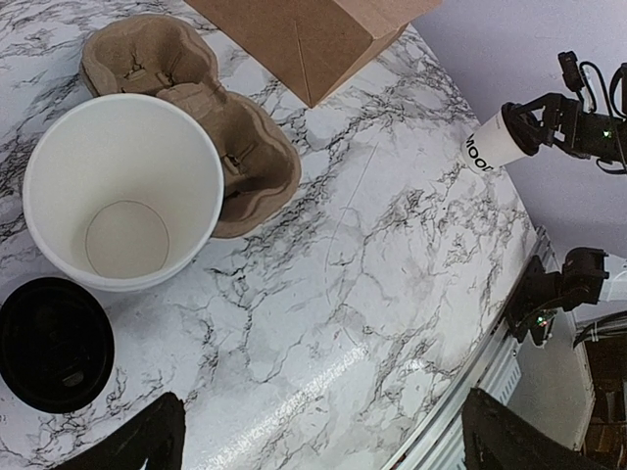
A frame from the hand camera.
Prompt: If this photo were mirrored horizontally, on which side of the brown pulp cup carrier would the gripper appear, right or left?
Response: left

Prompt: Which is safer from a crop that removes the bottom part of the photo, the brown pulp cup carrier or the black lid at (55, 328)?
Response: the brown pulp cup carrier

